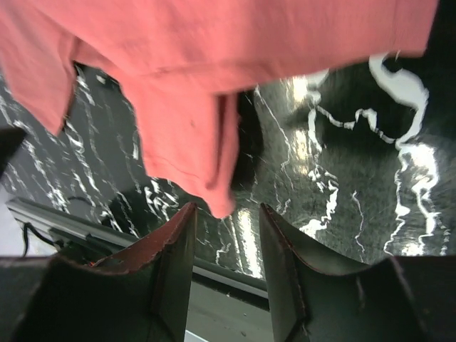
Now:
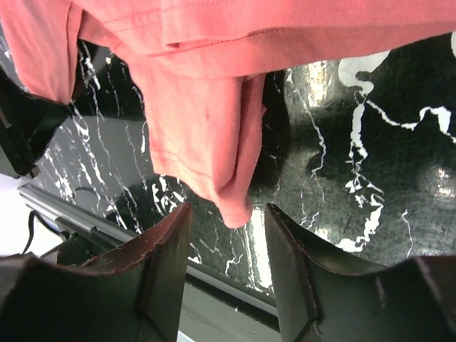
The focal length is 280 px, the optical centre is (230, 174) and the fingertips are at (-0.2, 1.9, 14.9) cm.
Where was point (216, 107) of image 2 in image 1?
[199, 118]
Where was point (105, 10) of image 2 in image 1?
[98, 38]
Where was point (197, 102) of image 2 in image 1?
[182, 113]
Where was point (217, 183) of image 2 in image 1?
[204, 181]
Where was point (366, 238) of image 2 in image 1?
[328, 217]
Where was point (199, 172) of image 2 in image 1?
[188, 172]
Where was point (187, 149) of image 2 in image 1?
[176, 154]
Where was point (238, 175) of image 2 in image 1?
[221, 173]
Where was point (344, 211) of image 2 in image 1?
[309, 196]
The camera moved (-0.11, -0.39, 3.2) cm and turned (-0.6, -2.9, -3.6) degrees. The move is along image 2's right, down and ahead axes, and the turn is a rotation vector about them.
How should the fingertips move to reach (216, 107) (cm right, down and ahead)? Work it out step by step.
Same point in image 1: (199, 118)
Lens distortion: small
With the camera's turn undone = (199, 118) rotated by (0.6, 2.9, 3.6) degrees = (217, 114)
Shift in y = 114 - 107 = 7 px, too small to triangulate
Estimated depth: about 13.7 cm
Right of the camera = (x - centre x) * depth / focal length = (216 - 230) * 13.7 / 280 = -0.7 cm
Down from the camera = (y - centre y) * depth / focal length = (107 - 174) * 13.7 / 280 = -3.3 cm
Offset = (right, down, depth) - fingertips = (-0.7, -3.3, 13.7) - (-0.2, 1.9, 14.9) = (-0.5, -5.2, -1.2) cm
Between the fingers? no
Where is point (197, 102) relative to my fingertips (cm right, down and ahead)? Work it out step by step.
Same point in image 1: (182, 113)
Lens distortion: small
With the camera's turn undone = (182, 113) rotated by (0.6, 2.9, 3.6) degrees = (200, 108)
Shift in y = 108 - 102 = 6 px, too small to triangulate
Estimated depth: about 17.1 cm
Right of the camera = (x - centre x) * depth / focal length = (197 - 230) * 17.1 / 280 = -2.0 cm
Down from the camera = (y - centre y) * depth / focal length = (102 - 174) * 17.1 / 280 = -4.4 cm
Offset = (right, down, depth) - fingertips = (-2.0, -4.4, 17.1) - (-0.2, 1.9, 14.9) = (-1.8, -6.3, 2.2) cm
Between the fingers? no
